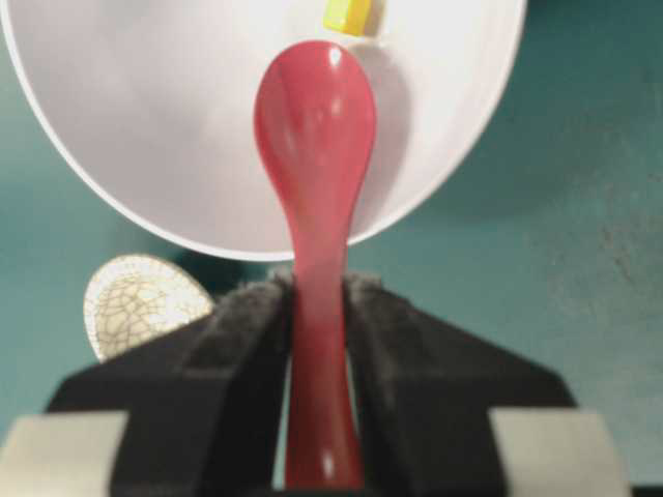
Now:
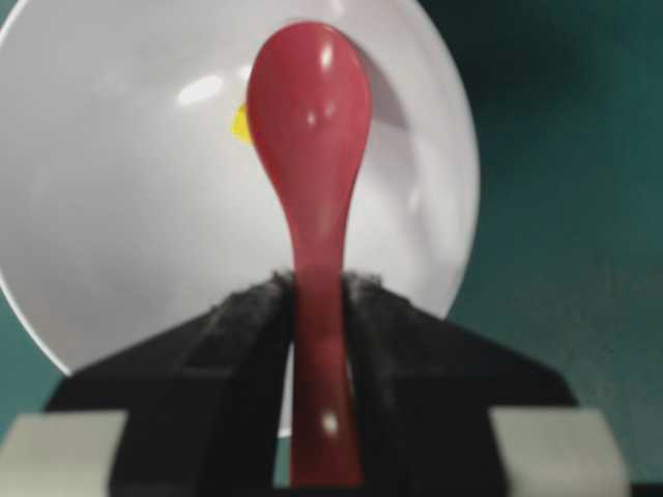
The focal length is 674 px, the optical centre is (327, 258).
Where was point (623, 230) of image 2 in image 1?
out of view
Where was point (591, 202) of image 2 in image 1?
out of view
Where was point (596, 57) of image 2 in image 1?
out of view
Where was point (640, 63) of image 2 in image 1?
out of view
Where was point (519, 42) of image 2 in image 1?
out of view
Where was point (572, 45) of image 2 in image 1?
out of view
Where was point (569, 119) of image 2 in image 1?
out of view
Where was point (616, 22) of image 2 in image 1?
out of view
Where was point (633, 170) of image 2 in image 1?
out of view
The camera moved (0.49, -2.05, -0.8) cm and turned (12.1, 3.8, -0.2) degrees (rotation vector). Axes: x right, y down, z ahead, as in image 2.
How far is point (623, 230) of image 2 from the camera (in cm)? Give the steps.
In image 1: out of view, so can't triangulate
Depth by eye ~ 22.9 cm
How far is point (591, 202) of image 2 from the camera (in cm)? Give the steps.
In image 1: out of view, so can't triangulate
Depth by eye ~ 23.0 cm
